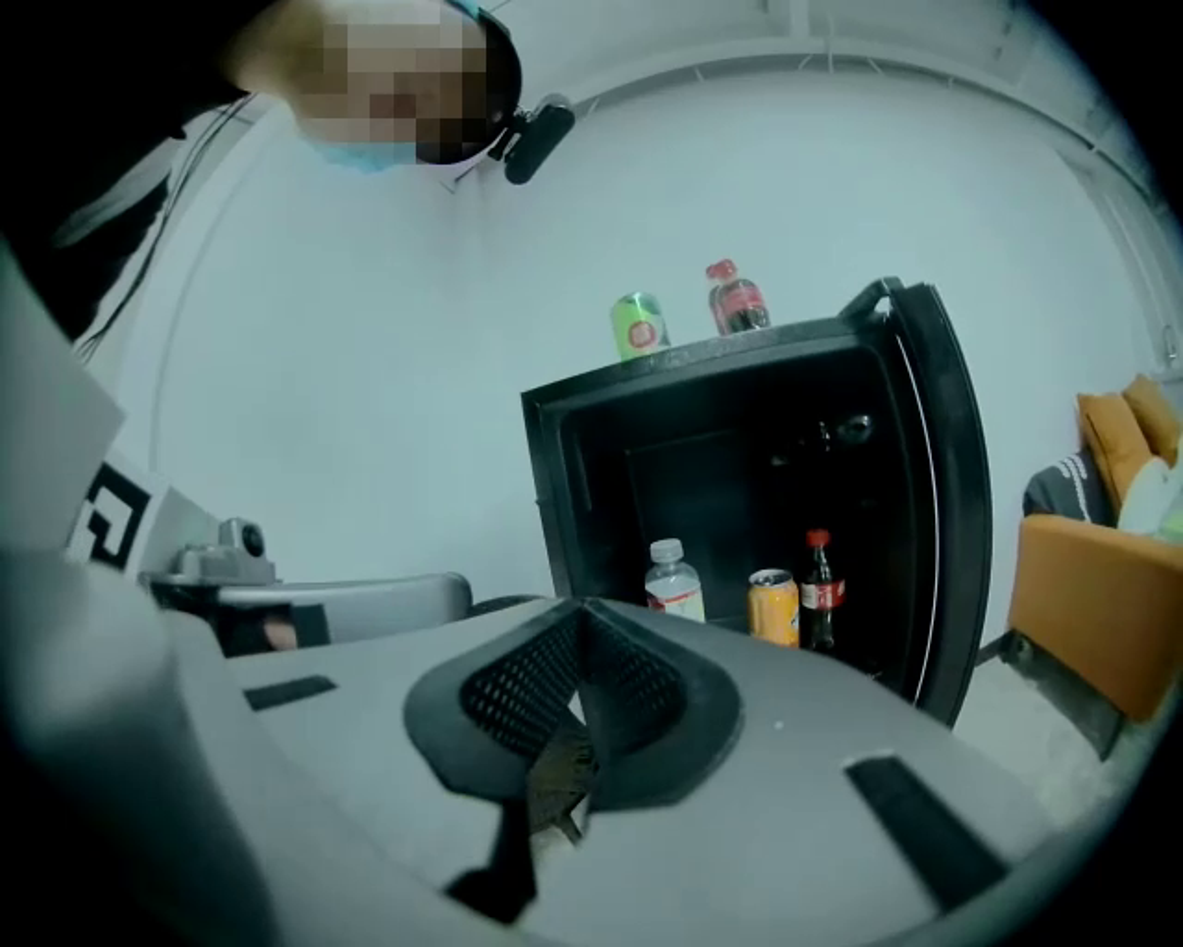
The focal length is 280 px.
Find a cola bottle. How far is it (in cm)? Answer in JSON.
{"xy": [823, 590], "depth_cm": 25.8}
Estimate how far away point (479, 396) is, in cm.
100.6
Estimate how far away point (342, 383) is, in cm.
58.4
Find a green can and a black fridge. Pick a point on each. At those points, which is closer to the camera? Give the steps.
Green can: pixel (638, 324), depth ≈ 29.6 cm
Black fridge: pixel (557, 487), depth ≈ 25.5 cm
Comparison: 25.5 < 29.6
Answer: black fridge
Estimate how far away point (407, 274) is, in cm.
81.1
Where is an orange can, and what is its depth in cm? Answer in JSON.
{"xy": [775, 609], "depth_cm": 26.6}
